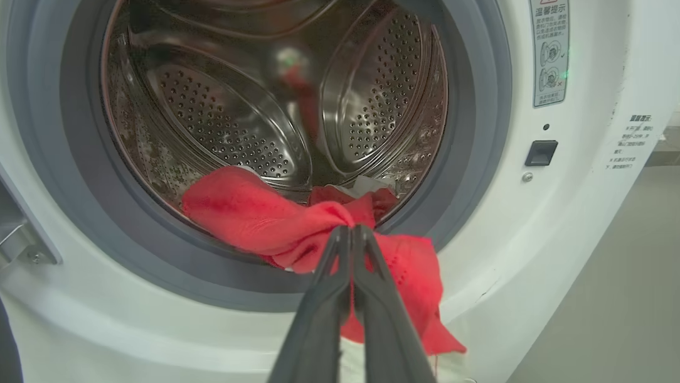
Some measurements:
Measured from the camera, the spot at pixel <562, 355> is 53.9 cm away.
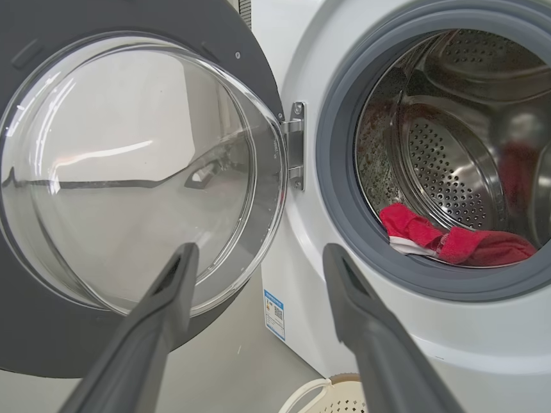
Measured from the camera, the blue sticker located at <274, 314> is 67.2 cm away.
